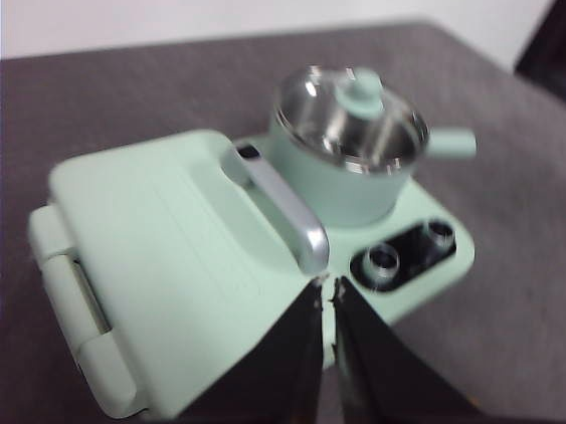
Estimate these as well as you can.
Input: Question for the scene: gripper goes 900 mm ahead in its facing direction — is the straight side handle @ [446, 142] still beyond it? Answer yes or no.
Output: no
Input: What distance separates the griddle cover @ [166, 242] from the camera (millimetres)?
Output: 365 mm
Input: Check whether the griddle cover @ [166, 242] lies right of the TCP. Answer yes or no.
Output: no
Input: Does aligning the hand with the straight side handle @ [446, 142] involve moving right? Answer yes or no.
Output: yes
Input: Left or right: which way must the jaws travel to line up with the small steamer @ [346, 178]?
Output: right
Input: How much more forward travel do the fingers need to be level with the small steamer @ [346, 178] (millimetres)?
Output: 273 mm
